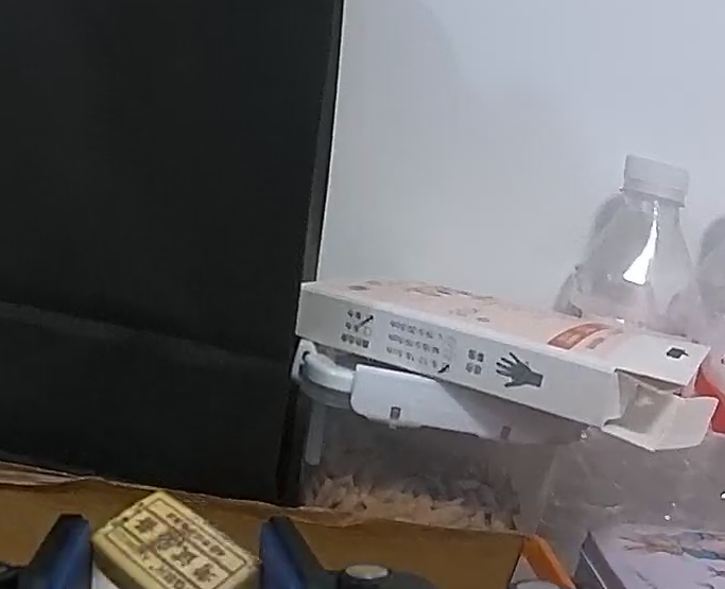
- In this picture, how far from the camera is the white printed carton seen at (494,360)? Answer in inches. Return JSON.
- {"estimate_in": 10.7}
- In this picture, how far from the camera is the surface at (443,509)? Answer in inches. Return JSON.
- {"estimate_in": 12.3}
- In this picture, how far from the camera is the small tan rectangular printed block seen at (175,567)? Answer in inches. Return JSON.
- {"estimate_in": 5.3}
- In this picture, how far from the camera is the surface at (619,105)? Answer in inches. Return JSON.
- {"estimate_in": 14.9}
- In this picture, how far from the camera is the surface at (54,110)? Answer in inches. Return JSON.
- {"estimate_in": 10.8}
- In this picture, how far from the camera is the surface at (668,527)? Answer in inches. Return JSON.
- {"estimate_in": 13.6}
